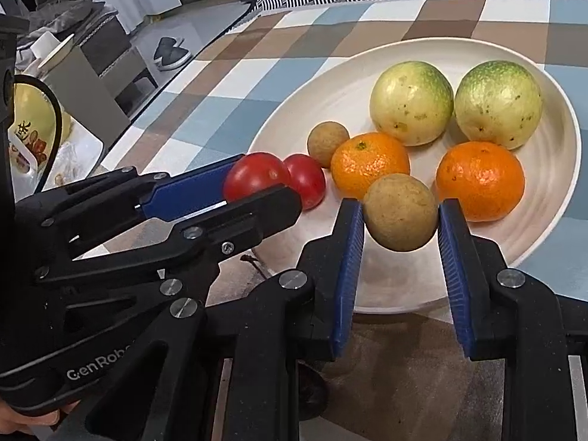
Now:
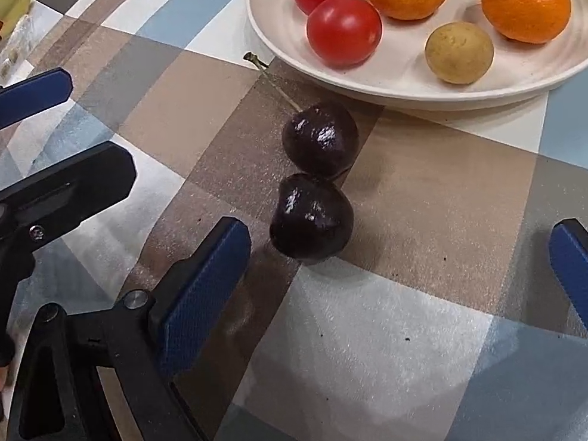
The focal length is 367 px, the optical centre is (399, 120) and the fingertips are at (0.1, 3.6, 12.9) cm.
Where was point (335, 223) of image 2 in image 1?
[320, 401]
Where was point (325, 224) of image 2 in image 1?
[313, 401]
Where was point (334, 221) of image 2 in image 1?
[320, 400]
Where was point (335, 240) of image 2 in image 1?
[321, 408]
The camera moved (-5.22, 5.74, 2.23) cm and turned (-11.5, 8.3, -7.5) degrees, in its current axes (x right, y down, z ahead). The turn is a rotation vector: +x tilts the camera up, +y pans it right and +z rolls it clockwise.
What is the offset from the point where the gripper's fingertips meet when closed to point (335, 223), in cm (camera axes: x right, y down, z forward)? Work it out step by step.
In image 1: (320, 401)
Lens distortion: too large to triangulate
Depth ≈ 11.9 cm
Right of the camera ≈ -2.2 cm
Down from the camera ≈ 3.5 cm
Offset = (right, down, depth) - fingertips = (-2.2, 3.5, 11.9) - (0.1, 3.6, 12.9) = (-2.3, -0.1, -1.0) cm
Would the fingertips close on that exact spot? maybe
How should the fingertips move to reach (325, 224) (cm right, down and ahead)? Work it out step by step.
In image 1: (313, 401)
Lens distortion: too large to triangulate
Depth ≈ 11.7 cm
Right of the camera ≈ -2.5 cm
Down from the camera ≈ 3.5 cm
Offset = (right, down, depth) - fingertips = (-2.5, 3.5, 11.7) - (0.1, 3.6, 12.9) = (-2.6, -0.1, -1.2) cm
Would the fingertips close on that exact spot? maybe
